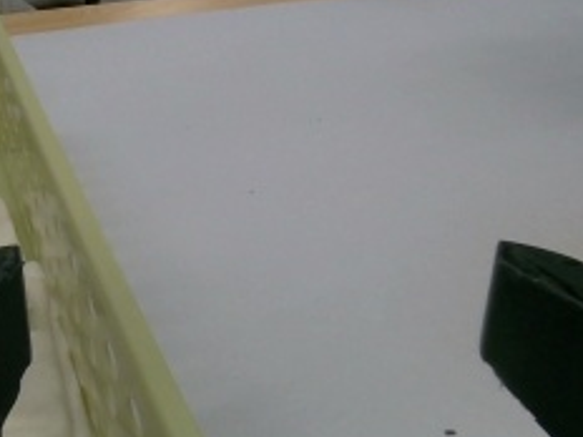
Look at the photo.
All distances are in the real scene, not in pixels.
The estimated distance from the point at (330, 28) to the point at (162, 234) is 27.5 centimeters.
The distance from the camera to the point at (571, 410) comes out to 8.2 centimeters.
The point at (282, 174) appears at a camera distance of 29.3 centimeters.
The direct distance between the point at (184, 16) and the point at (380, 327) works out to 31.4 centimeters.
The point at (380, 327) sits 22.6 centimeters from the camera.
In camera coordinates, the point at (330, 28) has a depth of 45.1 centimeters.
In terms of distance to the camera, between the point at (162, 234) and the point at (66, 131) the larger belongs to the point at (66, 131).
